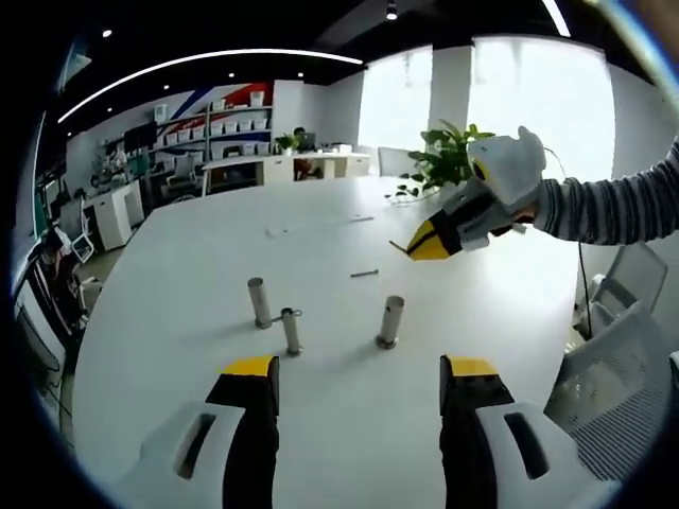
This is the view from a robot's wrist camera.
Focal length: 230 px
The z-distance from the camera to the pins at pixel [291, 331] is 0.21 meters.
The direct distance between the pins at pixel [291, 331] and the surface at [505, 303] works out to 0.35 meters.
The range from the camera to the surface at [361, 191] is 0.93 meters.
